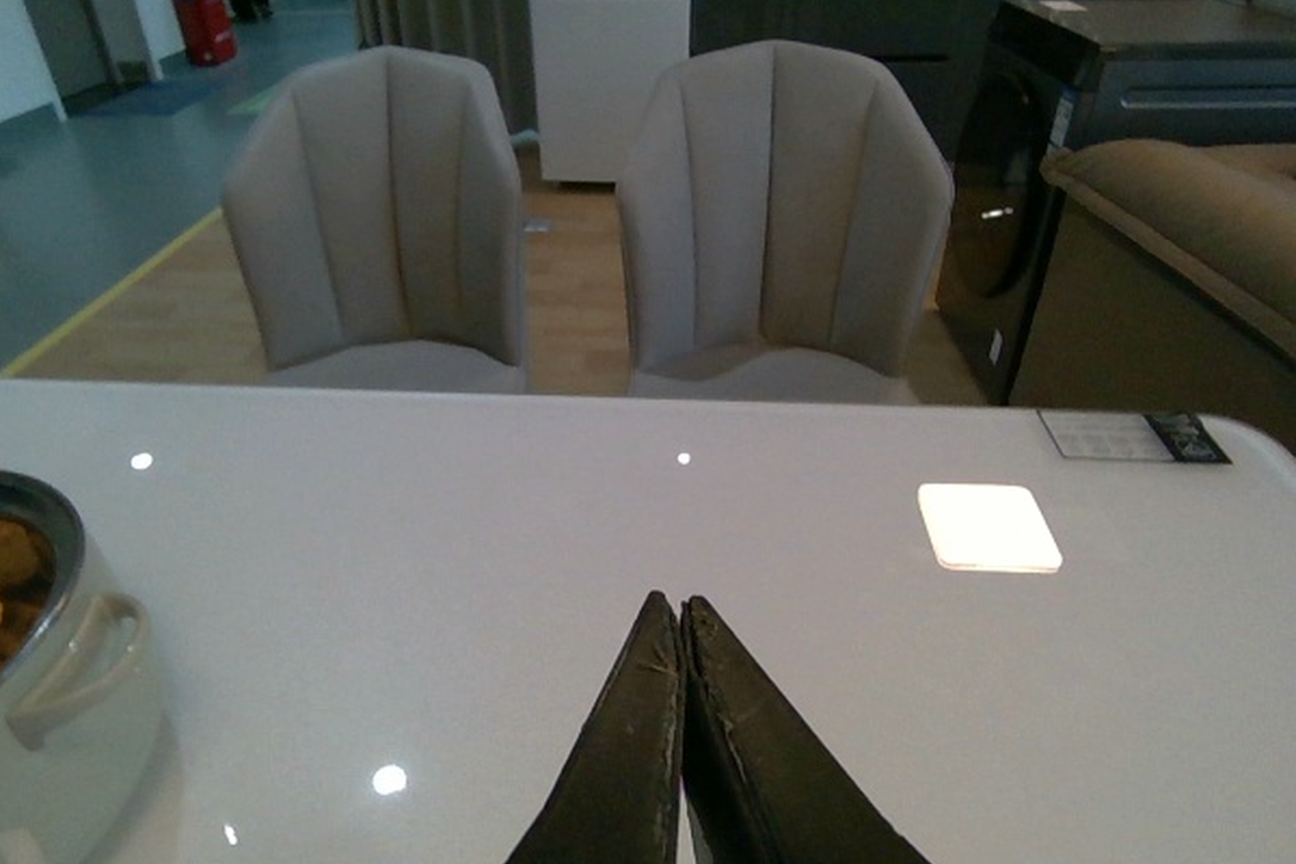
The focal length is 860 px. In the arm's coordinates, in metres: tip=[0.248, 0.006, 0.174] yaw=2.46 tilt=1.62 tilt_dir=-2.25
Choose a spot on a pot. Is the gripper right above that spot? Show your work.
Pot: at (27, 776)
Going straight down, the gripper lands: below the image
Gap right in the image ≈ -0.267 m
Gap up in the image ≈ 0.181 m
Image right, in the arm's axes = (cos(yaw), sin(yaw)) = (cos(2.46), sin(2.46)) = (-0.777, 0.630)
Image up, in the arm's axes = (-sin(yaw), cos(yaw)) = (-0.630, -0.777)
Move = gap right × image right + gap up × image up = -0.267 × (-0.777, 0.630) + 0.181 × (-0.630, -0.777) = (0.093, -0.309) m
New position = tip + move = (0.248, 0.006) + (0.093, -0.309) = (0.341, -0.303) m
Length of the move = √(0.093² + (-0.309)²) = 0.323 m
Lined up (within 0.02 m)? 0.323 ≥ 0.02, so no
